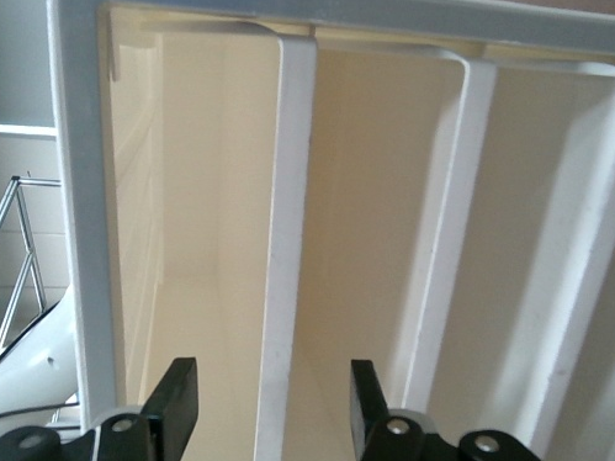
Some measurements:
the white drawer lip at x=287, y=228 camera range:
6.5 in.
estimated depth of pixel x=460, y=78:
6.7 in.
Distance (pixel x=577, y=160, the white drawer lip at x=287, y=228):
5.3 in.
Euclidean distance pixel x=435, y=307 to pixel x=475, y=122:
3.0 in.
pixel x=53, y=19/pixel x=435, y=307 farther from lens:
Pixel x=435, y=307.
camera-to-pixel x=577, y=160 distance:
8.1 in.
